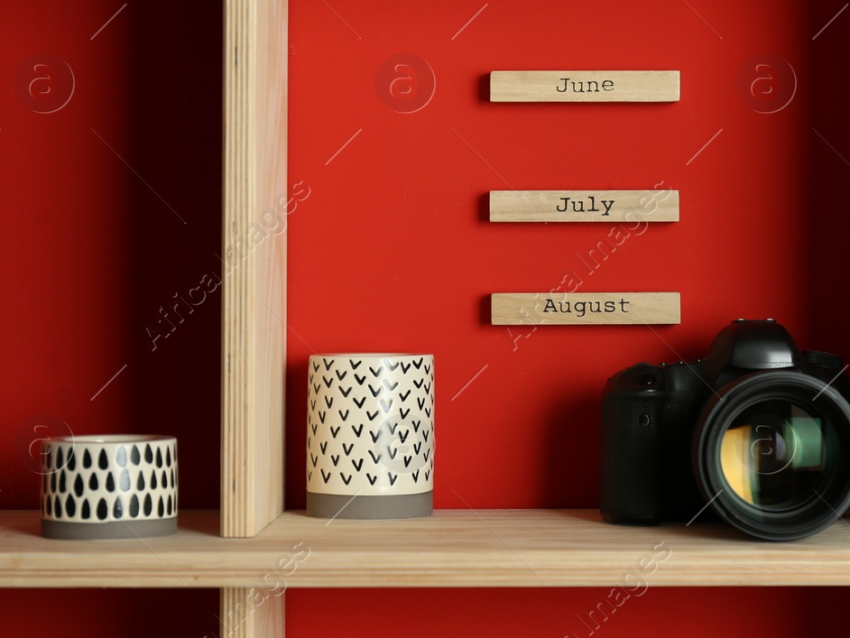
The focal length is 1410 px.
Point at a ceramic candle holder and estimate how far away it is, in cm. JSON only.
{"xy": [371, 435], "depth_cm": 79.7}
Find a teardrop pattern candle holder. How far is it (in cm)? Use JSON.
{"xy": [109, 485], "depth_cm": 75.6}
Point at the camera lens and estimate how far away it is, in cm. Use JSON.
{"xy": [780, 454], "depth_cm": 76.3}
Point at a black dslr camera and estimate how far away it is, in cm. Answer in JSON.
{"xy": [734, 439], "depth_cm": 76.6}
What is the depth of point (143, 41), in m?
0.877
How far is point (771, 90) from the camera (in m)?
0.881
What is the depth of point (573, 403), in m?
0.876
